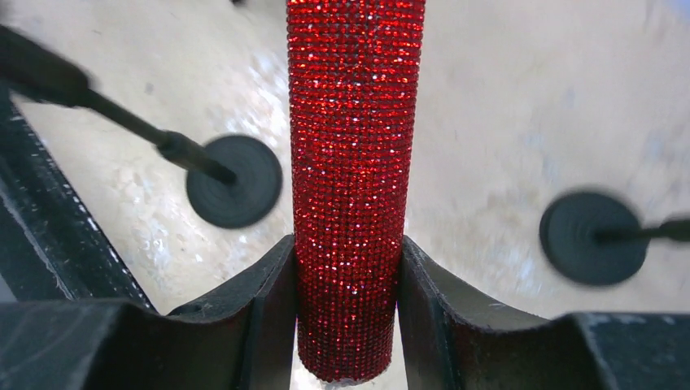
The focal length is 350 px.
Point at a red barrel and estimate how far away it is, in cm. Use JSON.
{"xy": [354, 162], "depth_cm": 9.4}
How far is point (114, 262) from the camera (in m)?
0.396
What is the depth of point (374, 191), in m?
0.098
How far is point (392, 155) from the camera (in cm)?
9.7
